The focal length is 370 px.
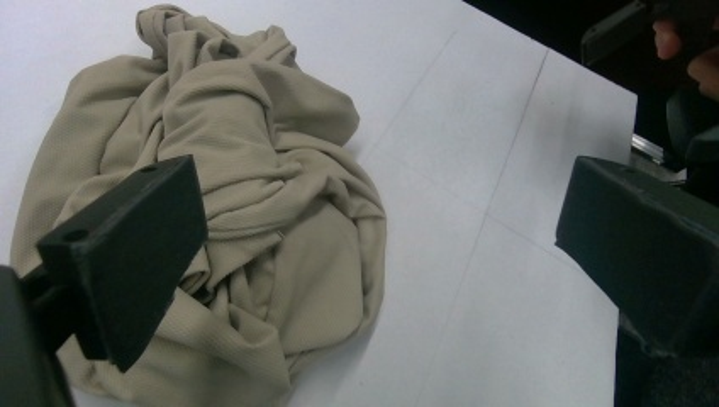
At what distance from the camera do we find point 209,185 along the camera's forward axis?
13.8 cm

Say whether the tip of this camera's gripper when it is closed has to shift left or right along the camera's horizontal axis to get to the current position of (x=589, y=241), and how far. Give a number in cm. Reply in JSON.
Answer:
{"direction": "right", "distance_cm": 4.8}

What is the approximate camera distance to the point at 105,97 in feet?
0.64

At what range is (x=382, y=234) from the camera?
0.631ft

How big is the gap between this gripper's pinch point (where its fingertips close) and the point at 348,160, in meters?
0.10

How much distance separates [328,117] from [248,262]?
9.4 centimetres

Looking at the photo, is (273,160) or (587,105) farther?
(587,105)

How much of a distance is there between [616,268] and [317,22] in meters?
0.30

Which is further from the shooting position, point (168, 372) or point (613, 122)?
point (613, 122)

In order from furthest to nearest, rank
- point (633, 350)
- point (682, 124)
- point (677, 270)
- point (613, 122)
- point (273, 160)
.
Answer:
point (613, 122)
point (682, 124)
point (633, 350)
point (273, 160)
point (677, 270)

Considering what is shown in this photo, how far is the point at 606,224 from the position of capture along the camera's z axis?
79 millimetres

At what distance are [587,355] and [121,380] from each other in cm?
24.7

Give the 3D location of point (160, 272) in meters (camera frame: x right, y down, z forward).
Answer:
(-0.039, 0.014, 0.072)

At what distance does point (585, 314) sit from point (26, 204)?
31.6cm

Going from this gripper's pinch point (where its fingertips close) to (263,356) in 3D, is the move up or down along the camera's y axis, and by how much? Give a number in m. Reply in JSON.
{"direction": "down", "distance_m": 0.055}

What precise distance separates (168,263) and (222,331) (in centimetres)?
5.4

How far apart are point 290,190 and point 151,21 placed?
139 millimetres

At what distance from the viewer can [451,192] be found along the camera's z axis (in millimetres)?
261

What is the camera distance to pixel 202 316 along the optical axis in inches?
4.82

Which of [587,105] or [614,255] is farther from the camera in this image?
[587,105]

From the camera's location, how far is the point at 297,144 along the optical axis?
0.19 metres

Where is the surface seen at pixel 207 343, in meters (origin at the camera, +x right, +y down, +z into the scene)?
(-0.050, 0.046, 0.120)

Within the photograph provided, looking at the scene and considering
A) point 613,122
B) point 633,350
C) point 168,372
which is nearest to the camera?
point 168,372

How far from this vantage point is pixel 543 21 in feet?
1.36

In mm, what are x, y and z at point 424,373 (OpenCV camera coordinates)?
(34, 90, 194)

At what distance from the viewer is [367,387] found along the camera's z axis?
0.600ft

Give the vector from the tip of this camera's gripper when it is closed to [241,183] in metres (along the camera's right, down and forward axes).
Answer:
(-0.051, -0.003, 0.036)
